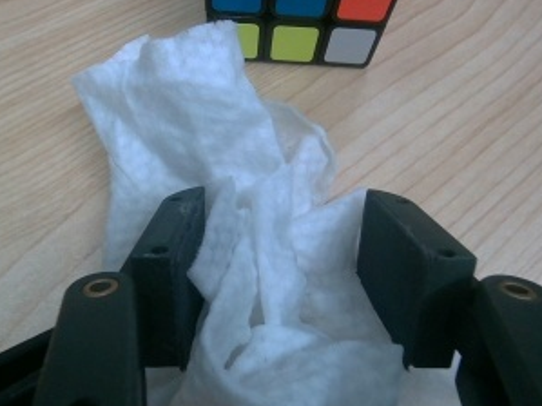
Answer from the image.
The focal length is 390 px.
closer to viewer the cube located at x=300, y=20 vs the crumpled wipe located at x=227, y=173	the crumpled wipe
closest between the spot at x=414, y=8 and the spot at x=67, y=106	the spot at x=67, y=106
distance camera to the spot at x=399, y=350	8 cm
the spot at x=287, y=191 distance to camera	9 cm
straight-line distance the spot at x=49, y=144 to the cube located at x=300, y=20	9 cm
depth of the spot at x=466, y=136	13 cm
